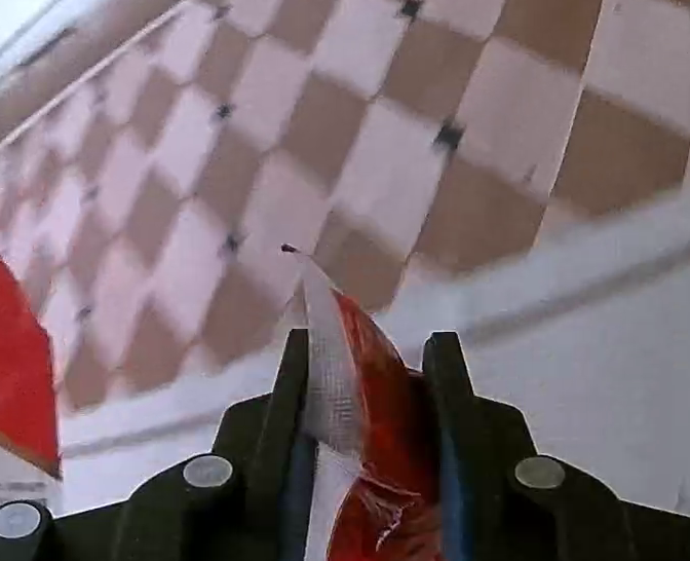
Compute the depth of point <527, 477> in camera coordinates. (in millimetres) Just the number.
78
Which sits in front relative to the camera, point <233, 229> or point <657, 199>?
point <657, 199>
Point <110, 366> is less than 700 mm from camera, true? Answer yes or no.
yes
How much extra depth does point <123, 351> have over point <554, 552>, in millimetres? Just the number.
259
